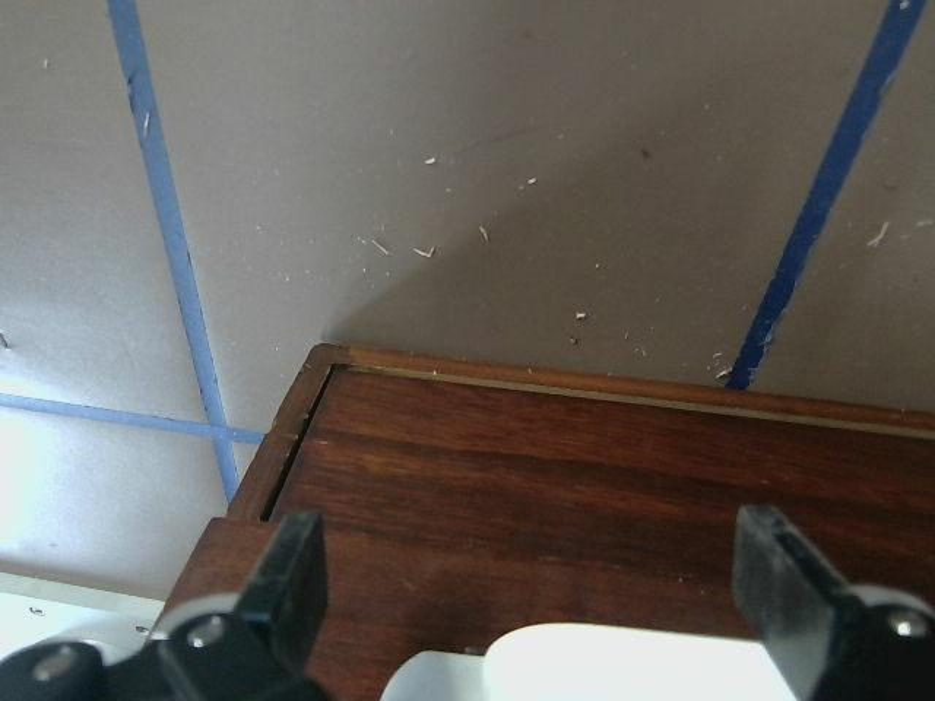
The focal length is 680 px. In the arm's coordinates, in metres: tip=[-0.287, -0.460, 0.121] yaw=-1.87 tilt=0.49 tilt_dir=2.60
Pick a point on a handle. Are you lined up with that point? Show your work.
Handle: pixel (628, 659)
Going straight down, the gripper lands at: (557, 237)
Offset right in the image ≈ 0.031 m
Offset up in the image ≈ -0.063 m
Image right, in the arm's axes = (cos(yaw), sin(yaw)) = (cos(-1.87), sin(-1.87)) = (-0.295, -0.956)
Image up, in the arm's axes = (-sin(yaw), cos(yaw)) = (0.956, -0.295)
Move = offset right × image right + offset up × image up = 0.031 × (-0.295, -0.956) + (-0.063) × (0.956, -0.295) = (-0.069, -0.011) m
New position = tip + move = (-0.287, -0.460) + (-0.069, -0.011) = (-0.356, -0.471) m
Length of the move = √((-0.069)² + (-0.011)²) = 0.070 m
Lined up (within 0.02 m)? 0.070 ≥ 0.02, so no
